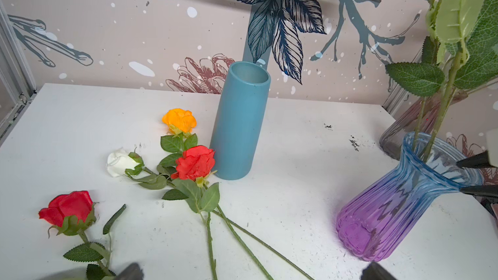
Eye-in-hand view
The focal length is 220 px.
- If the camera were pointing due south, would the thin green leaf stalk at <218, 211> be west or east of the white rose at <119, 161>?
- West.
- If someone viewed this photo upside down, would the white rose at <119, 161> look higher than the thin green leaf stalk at <218, 211> to them?
- No.
- Which is nearer the left edge of the frame, the white rose at <119, 161> or the thin green leaf stalk at <218, 211>?
- The white rose.
